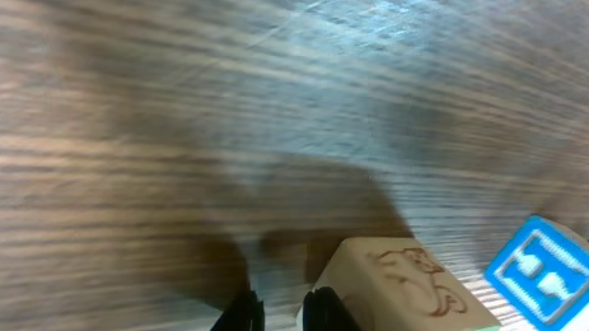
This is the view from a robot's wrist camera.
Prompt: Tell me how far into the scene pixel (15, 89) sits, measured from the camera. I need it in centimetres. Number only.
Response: 5.0

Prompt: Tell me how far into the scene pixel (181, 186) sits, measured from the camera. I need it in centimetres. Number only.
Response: 7.0

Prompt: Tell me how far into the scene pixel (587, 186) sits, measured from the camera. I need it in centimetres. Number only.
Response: 15.4

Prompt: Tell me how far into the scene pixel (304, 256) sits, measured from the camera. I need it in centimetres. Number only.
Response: 9.7

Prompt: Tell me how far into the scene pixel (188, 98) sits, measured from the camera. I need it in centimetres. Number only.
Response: 6.2

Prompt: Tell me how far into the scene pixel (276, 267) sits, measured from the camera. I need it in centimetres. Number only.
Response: 9.4

